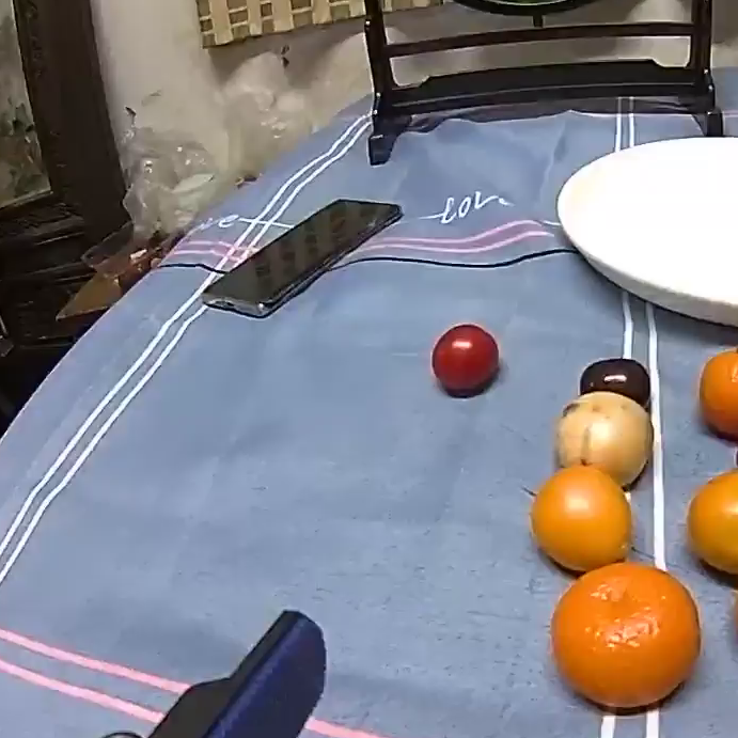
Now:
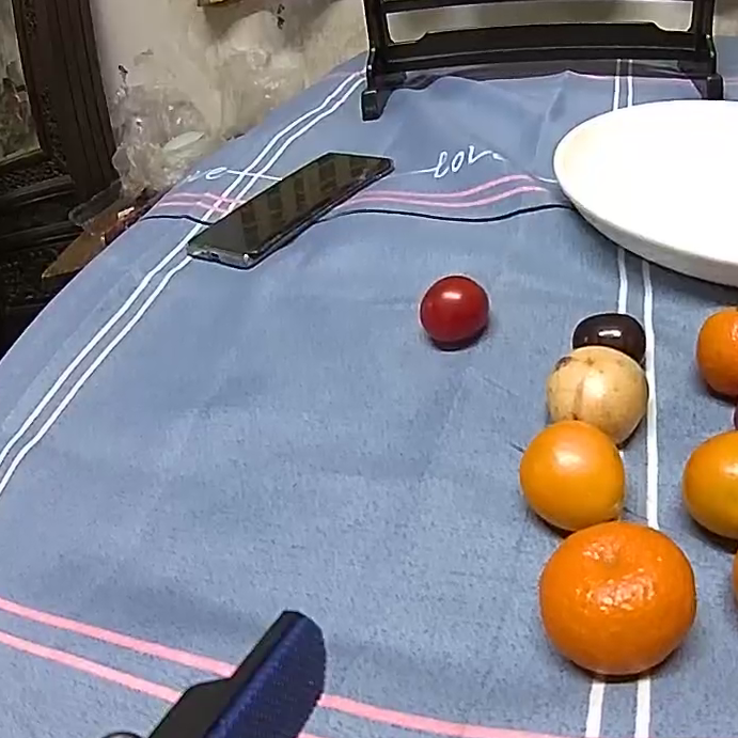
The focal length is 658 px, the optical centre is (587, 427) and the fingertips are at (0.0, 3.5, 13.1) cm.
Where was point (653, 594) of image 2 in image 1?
[659, 631]
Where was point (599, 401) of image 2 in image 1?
[605, 446]
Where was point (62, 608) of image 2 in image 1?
[93, 649]
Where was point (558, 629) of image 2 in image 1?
[569, 665]
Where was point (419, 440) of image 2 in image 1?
[435, 486]
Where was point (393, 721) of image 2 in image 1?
out of view
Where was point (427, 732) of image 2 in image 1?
out of view
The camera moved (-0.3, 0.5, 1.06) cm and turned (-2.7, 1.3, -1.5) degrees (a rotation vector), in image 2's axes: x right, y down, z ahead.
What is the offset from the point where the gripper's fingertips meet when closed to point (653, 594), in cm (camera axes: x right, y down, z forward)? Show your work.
Match in image 1: (659, 631)
Lens distortion: small
Without the rotation = (659, 631) rotated by (2.7, -1.3, 1.5) degrees = (638, 599)
Parallax in x = 638 − 653 = -15 px
Pixels from centre = 638 − 587 = 51 px
Depth = (focal length × move right − pixels from centre × move ahead) ÷ parallax = (658 × (-0.3) − 51 × 1.06) ÷ (-15) = (-197.4 − 54.06) ÷ (-15) = -251.46 ÷ (-15) = 16.8 cm
Right of the camera = (x − centre x) × depth ÷ focal length = (653 − 587) × 16.8 ÷ 658 = 1.7 cm
Down from the camera = (y − centre y) × depth ÷ focal length = (594 − 427) × 16.8 ÷ 658 = 4.3 cm
Offset = (right, down, depth) − fingertips = (1.7, 4.3, 16.8) − (0.0, 3.5, 13.1) = (1.7, 0.8, 3.7) cm
Between the fingers? no
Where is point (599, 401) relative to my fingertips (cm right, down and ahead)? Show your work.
Match in image 1: (605, 446)
Lens distortion: small
Without the rotation = (605, 446) rotated by (2.7, -1.3, 1.5) degrees = (590, 415)
Parallax in y = 415 − 401 = 14 px
Pixels from centre = 415 − 427 = -12 px
Depth = (focal length × move down − pixels from centre × move ahead) ÷ parallax = (658 × 0.5 − (-12) × 1.06) ÷ 14 = (329 − (-12.72)) ÷ 14 = 341.72 ÷ 14 = 24.4 cm
Right of the camera = (x − centre x) × depth ÷ focal length = (599 − 587) × 24.4 ÷ 658 = 0.4 cm
Down from the camera = (y − centre y) × depth ÷ focal length = (401 − 427) × 24.4 ÷ 658 = -1.0 cm
Offset = (right, down, depth) − fingertips = (0.4, -1.0, 24.4) − (0.0, 3.5, 13.1) = (0.4, -4.5, 11.3) cm
Between the fingers? no
